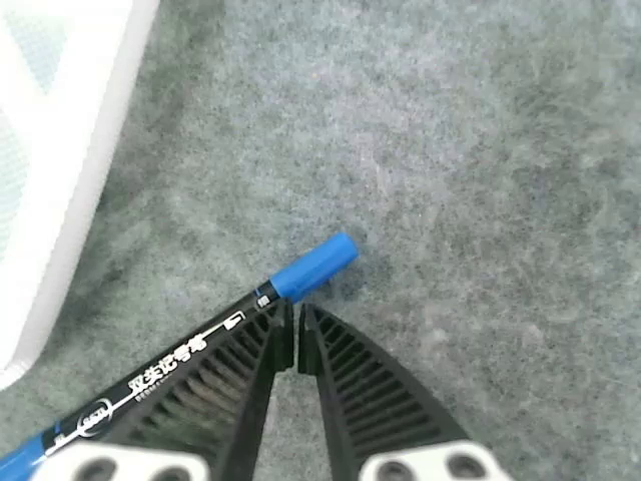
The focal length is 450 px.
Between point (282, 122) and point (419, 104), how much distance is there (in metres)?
0.043

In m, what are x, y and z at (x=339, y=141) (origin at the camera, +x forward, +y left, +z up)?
(0.142, -0.003, 0.031)

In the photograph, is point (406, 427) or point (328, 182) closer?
point (406, 427)

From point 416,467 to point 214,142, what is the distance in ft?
0.358

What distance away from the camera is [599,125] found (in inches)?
5.55

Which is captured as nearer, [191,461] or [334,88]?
[191,461]

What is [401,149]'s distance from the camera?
0.141 metres

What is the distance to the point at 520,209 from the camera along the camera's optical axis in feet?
0.456

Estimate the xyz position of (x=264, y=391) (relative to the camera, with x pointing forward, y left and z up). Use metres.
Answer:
(0.109, 0.016, -0.036)

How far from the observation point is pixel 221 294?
13.8cm

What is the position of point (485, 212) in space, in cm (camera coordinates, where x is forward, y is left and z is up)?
(13.9, -4.8, 0.9)

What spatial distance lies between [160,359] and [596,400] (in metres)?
0.125

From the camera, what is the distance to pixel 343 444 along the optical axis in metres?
0.081

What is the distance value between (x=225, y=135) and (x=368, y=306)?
69 millimetres

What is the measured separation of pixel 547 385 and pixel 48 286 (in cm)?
14.2

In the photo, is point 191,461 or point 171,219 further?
point 171,219

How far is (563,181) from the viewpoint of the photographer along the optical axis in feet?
0.458

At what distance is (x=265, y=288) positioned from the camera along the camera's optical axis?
12.7cm

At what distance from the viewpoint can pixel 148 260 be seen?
139 millimetres

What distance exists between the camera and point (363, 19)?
0.146 metres

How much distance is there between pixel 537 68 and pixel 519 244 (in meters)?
0.056
